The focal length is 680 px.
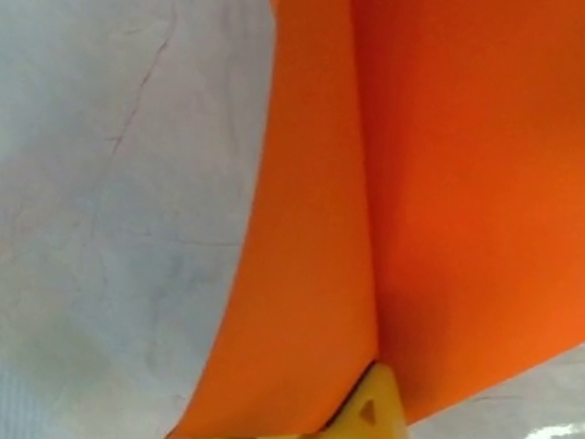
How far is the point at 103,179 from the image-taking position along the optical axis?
24.4 cm

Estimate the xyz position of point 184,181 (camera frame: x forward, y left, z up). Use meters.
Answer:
(0.215, 0.033, 0.012)

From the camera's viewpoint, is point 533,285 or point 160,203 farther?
point 160,203

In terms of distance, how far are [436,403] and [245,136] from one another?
3.79 inches

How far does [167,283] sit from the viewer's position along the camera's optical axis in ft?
0.86

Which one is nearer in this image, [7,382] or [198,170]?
[198,170]

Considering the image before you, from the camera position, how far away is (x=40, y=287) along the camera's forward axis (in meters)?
0.34

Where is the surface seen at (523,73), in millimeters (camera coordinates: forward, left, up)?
(128, -44, 28)

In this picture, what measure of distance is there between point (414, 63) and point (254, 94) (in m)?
0.05

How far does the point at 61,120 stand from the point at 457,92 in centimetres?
14.7

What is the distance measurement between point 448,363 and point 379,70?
8.7 cm

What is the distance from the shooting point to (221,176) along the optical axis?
203mm

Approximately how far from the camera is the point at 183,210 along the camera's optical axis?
22.6 centimetres

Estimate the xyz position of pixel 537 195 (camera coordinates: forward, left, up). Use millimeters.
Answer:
(141, -52, 5)

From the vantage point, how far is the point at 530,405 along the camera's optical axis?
0.18 metres

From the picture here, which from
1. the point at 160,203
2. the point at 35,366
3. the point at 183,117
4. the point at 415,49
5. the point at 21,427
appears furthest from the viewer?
the point at 21,427

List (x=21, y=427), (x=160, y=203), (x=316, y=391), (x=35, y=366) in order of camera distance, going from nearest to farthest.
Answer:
(x=316, y=391)
(x=160, y=203)
(x=35, y=366)
(x=21, y=427)

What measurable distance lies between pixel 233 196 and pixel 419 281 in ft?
0.20

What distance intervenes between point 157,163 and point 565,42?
0.442 ft

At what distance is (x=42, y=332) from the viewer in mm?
379

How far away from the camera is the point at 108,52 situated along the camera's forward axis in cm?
19.9

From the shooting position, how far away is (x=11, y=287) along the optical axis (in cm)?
36.4

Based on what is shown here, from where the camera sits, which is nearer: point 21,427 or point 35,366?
point 35,366
